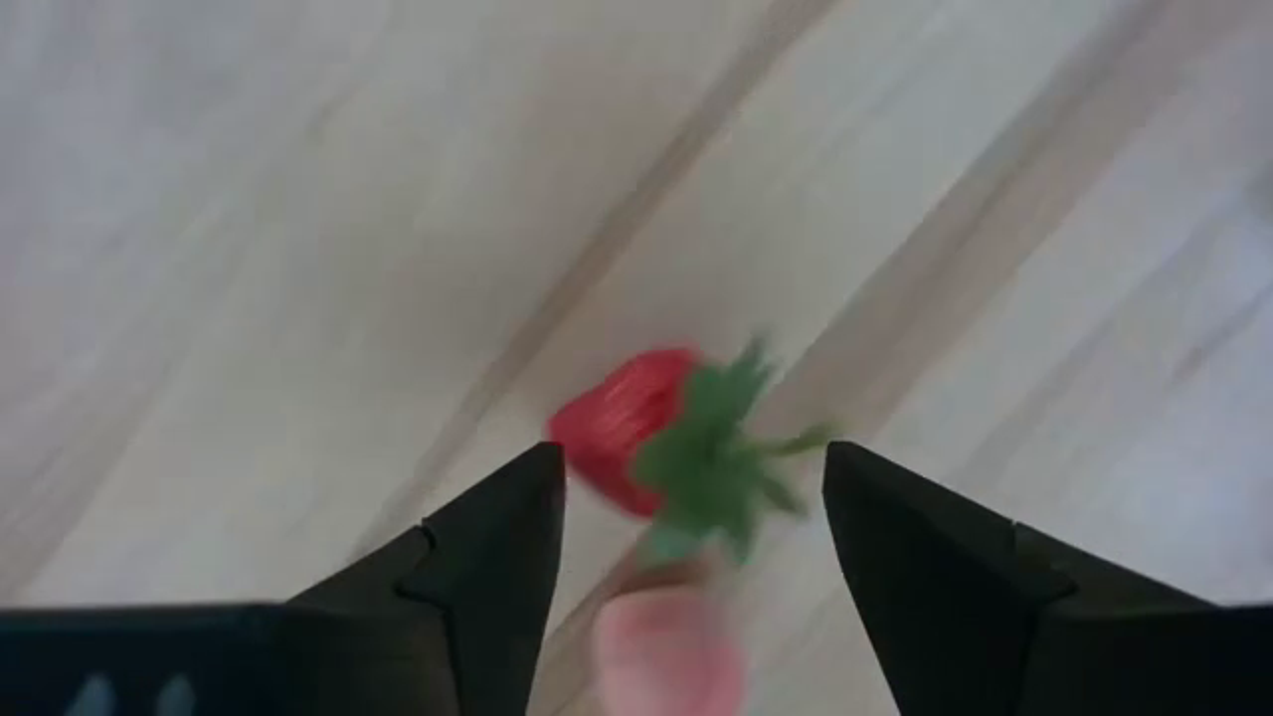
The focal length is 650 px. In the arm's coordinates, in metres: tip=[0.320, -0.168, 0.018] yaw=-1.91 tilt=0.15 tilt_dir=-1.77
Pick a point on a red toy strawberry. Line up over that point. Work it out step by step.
Red toy strawberry: pixel (649, 430)
Where the gripper would land: (680, 432)
Gap right in the image ≈ -0.006 m
Gap up in the image ≈ 0.002 m
Image right, in the arm's axes = (cos(yaw), sin(yaw)) = (cos(-1.91), sin(-1.91)) = (-0.333, -0.943)
Image up, in the arm's axes = (-sin(yaw), cos(yaw)) = (0.943, -0.333)
Move = gap right · image right + gap up · image up = -0.006 · (-0.333, -0.943) + 0.002 · (0.943, -0.333) = (0.004, 0.005) m
Goal = tip + move = (0.320, -0.168) + (0.004, 0.005) = (0.324, -0.163) m
Length of the move = √(0.004² + 0.005²) = 0.006 m
Lined up already (within 0.02 m)? 0.006 < 0.02, so yes
